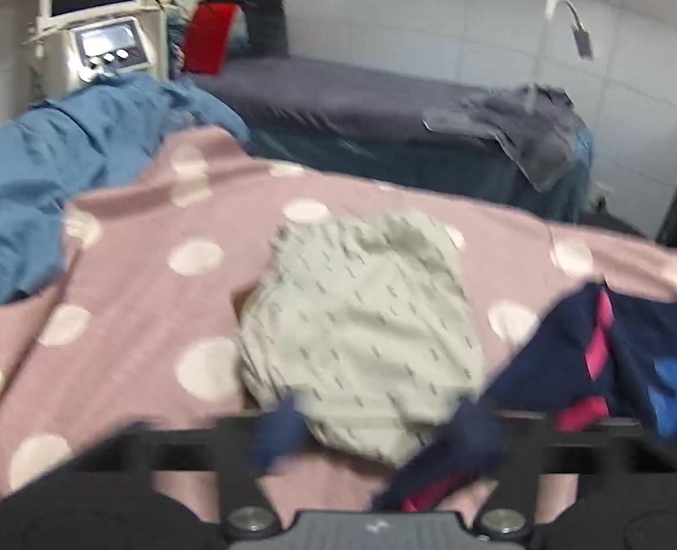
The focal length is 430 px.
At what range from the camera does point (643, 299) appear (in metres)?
0.476

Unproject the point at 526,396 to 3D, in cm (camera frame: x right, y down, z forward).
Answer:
(16.5, 10.8, 34.3)

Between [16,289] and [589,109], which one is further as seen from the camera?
[589,109]

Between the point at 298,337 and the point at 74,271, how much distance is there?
0.337m

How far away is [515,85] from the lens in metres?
1.445

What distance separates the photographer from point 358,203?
67.0 centimetres

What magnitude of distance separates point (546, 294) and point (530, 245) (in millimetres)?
113

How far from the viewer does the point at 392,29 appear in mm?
1630

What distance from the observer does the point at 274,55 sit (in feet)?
6.251

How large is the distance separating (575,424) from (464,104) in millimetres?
962

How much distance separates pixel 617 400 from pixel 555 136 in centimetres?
82.4

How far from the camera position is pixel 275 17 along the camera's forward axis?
1.749m

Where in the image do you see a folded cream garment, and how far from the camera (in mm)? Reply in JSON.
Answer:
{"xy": [366, 325], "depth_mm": 368}

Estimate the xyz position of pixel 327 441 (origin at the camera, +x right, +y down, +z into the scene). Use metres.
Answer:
(-0.009, 0.125, 0.306)

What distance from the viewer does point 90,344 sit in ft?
1.265

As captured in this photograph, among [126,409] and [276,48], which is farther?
[276,48]

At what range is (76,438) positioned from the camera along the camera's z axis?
296 millimetres

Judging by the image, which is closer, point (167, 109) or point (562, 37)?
point (167, 109)
